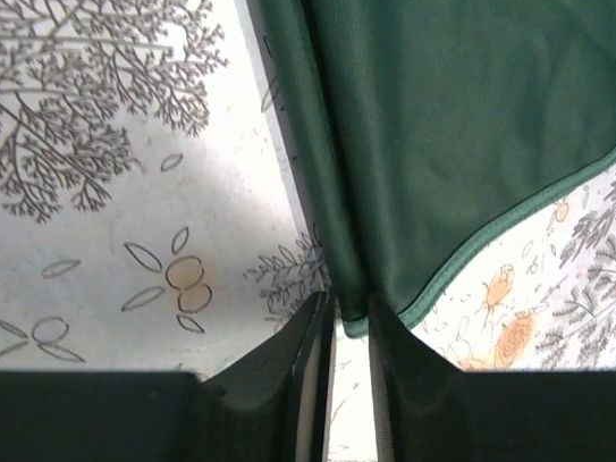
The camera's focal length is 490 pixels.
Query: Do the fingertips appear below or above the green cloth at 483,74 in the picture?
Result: below
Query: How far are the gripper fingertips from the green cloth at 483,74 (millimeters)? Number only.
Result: 85
